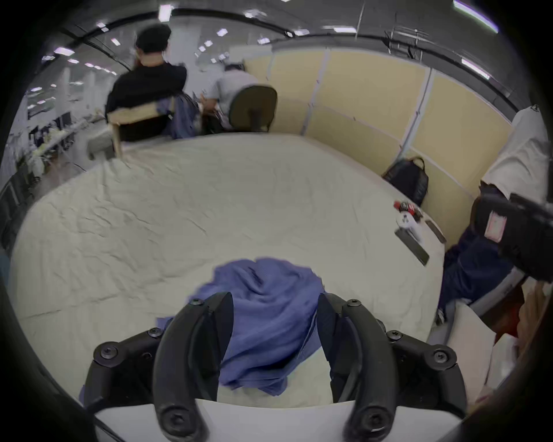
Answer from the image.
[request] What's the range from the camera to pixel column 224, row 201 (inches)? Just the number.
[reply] 15.9
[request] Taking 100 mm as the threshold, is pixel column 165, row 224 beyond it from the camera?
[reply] Yes.
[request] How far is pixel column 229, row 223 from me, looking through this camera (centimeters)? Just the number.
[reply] 35.5
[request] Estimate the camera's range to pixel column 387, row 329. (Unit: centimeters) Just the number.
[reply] 22.6
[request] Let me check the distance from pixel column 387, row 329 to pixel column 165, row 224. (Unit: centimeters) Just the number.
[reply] 51.7
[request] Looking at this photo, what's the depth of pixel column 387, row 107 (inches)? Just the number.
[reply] 32.9
